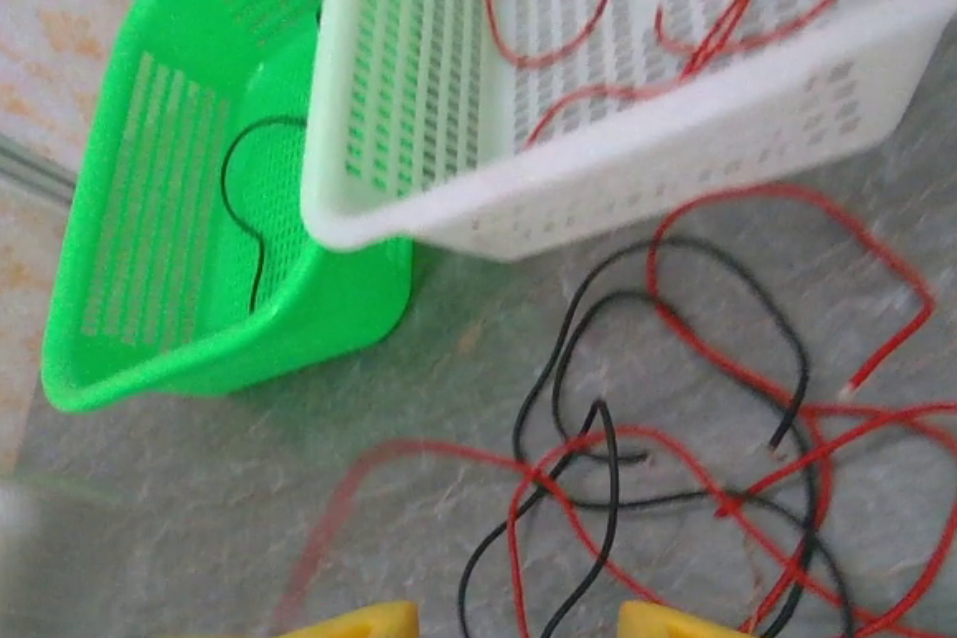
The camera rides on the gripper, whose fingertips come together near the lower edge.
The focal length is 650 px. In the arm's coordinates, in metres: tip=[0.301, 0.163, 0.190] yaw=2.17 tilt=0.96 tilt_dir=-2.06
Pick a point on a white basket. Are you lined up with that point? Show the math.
White basket: at (421, 114)
Going straight down, the gripper lands at: (789, 630)
Offset right in the image ≈ -0.131 m
Offset up in the image ≈ 0.250 m
Image right, in the arm's axes = (cos(yaw), sin(yaw)) = (cos(2.17), sin(2.17)) = (-0.564, 0.826)
Image up, in the arm's axes = (-sin(yaw), cos(yaw)) = (-0.826, -0.564)
Move = offset right × image right + offset up × image up = -0.131 × (-0.564, 0.826) + 0.250 × (-0.826, -0.564) = (-0.133, -0.249) m
Goal = tip + move = (0.301, 0.163) + (-0.133, -0.249) = (0.168, -0.086) m
Length of the move = √((-0.133)² + (-0.249)²) = 0.282 m
Lined up (within 0.02 m)? 0.282 ≥ 0.02, so no
